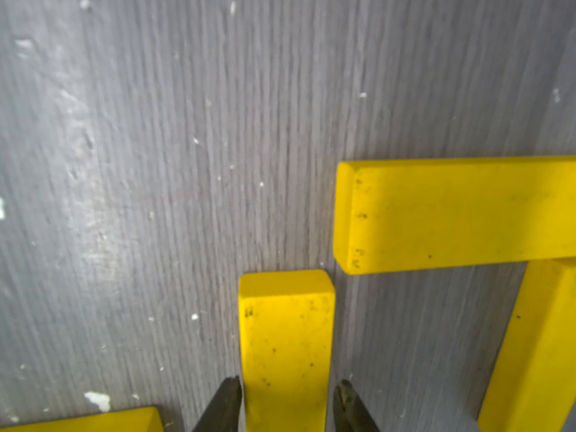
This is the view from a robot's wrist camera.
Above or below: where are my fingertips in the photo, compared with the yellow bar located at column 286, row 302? Below
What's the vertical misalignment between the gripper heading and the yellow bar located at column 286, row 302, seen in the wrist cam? Up 3.8cm
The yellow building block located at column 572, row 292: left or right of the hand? Right
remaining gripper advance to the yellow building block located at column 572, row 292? Approx. 1.3cm
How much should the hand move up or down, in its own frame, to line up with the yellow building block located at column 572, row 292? Up 3.1cm
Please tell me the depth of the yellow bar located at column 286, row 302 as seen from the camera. Approx. 7.6cm
